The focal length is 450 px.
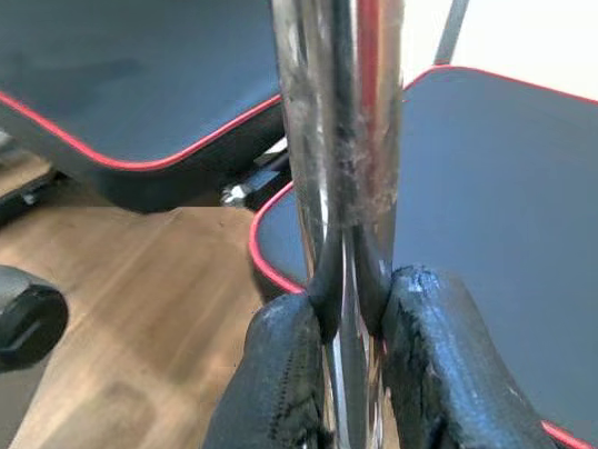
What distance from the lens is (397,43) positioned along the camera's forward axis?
0.064 meters

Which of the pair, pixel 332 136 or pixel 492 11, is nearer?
pixel 332 136

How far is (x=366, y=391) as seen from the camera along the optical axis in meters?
0.099

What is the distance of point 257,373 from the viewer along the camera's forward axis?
0.068m

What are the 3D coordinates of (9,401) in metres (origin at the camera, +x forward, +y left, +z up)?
(0.484, 0.307, -0.188)

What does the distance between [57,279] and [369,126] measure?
88.5cm

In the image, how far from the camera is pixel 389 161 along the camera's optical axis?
0.235 ft

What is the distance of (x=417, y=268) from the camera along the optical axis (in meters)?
0.088

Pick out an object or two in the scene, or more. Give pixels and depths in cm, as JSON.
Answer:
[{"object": "pole", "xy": [334, 125], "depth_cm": 6.6}]

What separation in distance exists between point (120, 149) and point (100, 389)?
53.9 centimetres

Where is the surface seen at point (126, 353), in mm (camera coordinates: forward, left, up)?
(720, 274, -206)

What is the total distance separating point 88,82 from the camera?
0.321 meters

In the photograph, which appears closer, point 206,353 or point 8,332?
point 8,332

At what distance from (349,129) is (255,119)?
0.848ft

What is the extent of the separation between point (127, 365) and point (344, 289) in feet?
2.343

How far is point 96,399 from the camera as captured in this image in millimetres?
670

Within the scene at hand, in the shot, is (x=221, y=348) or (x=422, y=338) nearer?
(x=422, y=338)

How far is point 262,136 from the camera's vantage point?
0.323 m
